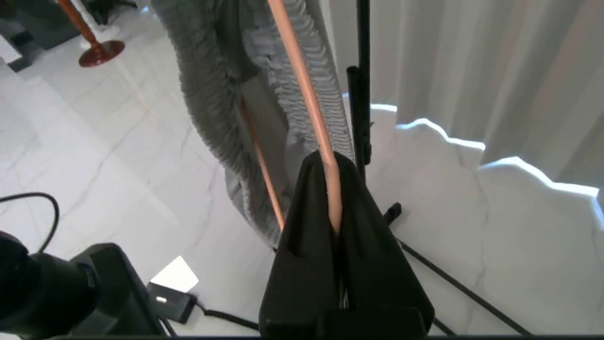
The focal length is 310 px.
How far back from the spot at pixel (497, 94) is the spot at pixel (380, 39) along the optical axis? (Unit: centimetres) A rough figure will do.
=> 22 cm behind.
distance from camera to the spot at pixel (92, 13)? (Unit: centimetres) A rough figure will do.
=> That's 272 cm.
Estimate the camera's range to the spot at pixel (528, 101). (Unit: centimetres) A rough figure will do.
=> About 102 cm.
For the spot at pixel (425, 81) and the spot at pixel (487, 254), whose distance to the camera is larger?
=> The spot at pixel (425, 81) is the more distant one.
